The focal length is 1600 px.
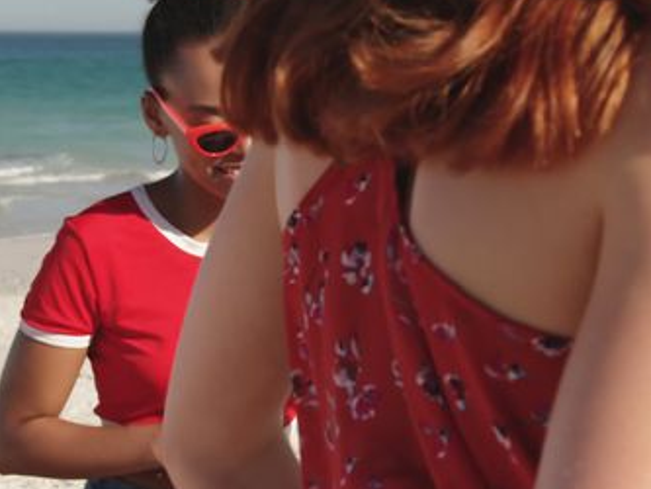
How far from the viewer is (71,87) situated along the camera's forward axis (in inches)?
2411

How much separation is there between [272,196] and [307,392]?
0.59 ft

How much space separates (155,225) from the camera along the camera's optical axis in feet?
10.0

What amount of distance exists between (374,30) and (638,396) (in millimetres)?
339

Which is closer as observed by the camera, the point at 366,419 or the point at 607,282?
the point at 607,282

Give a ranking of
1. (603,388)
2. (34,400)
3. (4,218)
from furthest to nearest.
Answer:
1. (4,218)
2. (34,400)
3. (603,388)

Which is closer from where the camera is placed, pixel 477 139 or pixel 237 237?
pixel 477 139

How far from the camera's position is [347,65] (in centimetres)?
119

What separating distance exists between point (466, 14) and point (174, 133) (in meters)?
2.00

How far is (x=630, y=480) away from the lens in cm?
100

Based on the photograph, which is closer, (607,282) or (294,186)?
(607,282)

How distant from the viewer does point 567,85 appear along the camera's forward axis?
1041 mm

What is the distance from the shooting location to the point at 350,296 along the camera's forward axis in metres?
1.29

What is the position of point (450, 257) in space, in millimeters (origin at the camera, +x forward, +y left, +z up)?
(1163, -91, -9)

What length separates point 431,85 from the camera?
1108 millimetres

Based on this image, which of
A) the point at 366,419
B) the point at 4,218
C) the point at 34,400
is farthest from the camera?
the point at 4,218

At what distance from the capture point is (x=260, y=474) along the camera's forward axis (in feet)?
5.22

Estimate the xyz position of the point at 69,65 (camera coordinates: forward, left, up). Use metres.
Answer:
(77.33, 12.39, 8.66)

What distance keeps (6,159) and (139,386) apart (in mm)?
32036

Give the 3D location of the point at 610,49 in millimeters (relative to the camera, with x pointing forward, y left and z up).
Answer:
(1049, -188, 128)

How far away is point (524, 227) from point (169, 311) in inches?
77.0

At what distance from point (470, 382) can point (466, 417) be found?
0.04m

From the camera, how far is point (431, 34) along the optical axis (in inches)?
44.2
